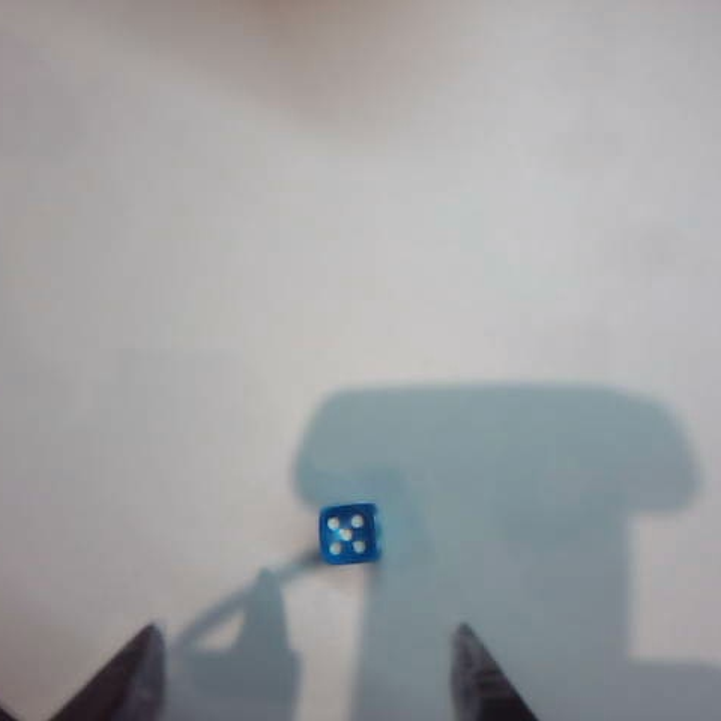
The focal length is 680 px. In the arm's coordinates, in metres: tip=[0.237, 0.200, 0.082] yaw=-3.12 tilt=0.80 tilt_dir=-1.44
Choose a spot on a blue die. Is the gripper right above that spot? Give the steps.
Blue die: at (350, 532)
Where the gripper would land: (357, 593)
Gap right in the image: about -0.001 m
Gap up in the image: about 0.012 m
Image right, in the arm's axes = (cos(yaw), sin(yaw)) = (cos(-3.12), sin(-3.12)) = (-1.000, -0.022)
Image up, in the arm's axes = (-sin(yaw), cos(yaw)) = (0.022, -1.000)
Move = gap right * image right + gap up * image up = -0.001 * (-1.000, -0.022) + 0.012 * (0.022, -1.000) = (0.001, -0.012) m
Target = tip + move = (0.237, 0.200) + (0.001, -0.012) = (0.238, 0.188) m
Distance to move = sqrt(0.001^2 + (-0.012)^2) = 0.012 m
Lined up (within 0.02 m)? 0.012 < 0.02, so yes
